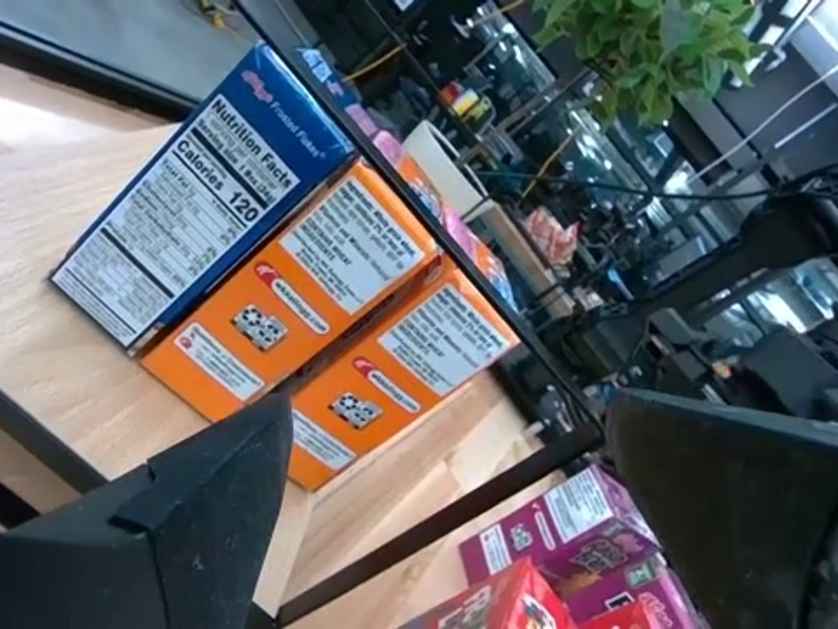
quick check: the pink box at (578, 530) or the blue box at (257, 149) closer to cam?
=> blue box
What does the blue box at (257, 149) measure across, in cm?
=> 4.1
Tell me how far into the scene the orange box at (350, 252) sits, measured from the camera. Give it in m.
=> 0.183
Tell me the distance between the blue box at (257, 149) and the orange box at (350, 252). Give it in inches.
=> 1.7
